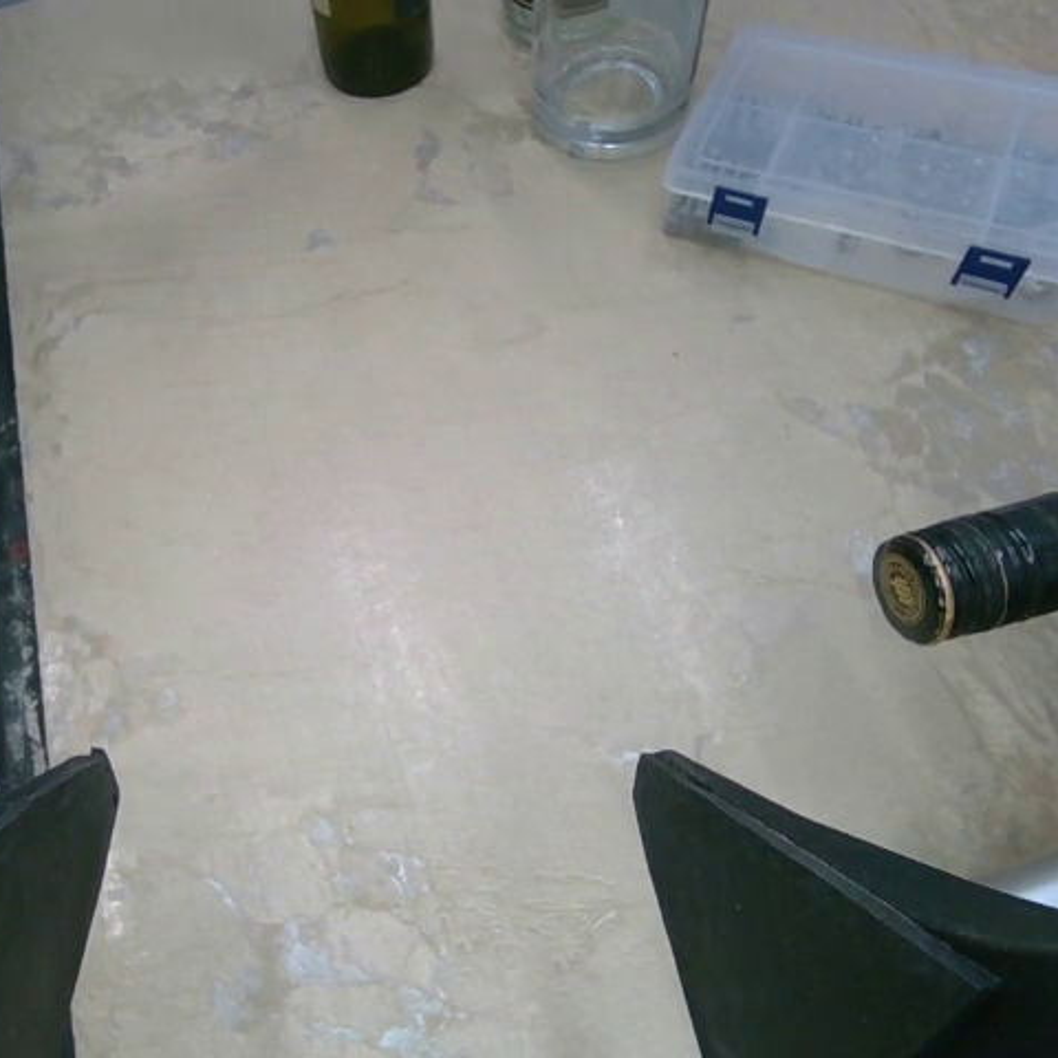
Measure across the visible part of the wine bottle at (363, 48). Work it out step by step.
Physical span ≈ 7.0 cm
Endpoints: (320, 48), (433, 48)
Apparent span = 433 − 320 = 113 px
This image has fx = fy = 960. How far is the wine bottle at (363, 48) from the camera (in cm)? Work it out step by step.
Depth = focal length × physical span ÷ apparent span = 960 × 7.0 ÷ 113 = 59.5 cm
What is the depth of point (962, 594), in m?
0.23
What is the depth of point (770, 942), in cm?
9.8
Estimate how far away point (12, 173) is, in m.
0.61
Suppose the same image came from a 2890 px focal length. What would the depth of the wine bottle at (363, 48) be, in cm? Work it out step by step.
Depth = focal length × physical span ÷ apparent span = 2890 × 7.0 ÷ 113 = 179.0 cm
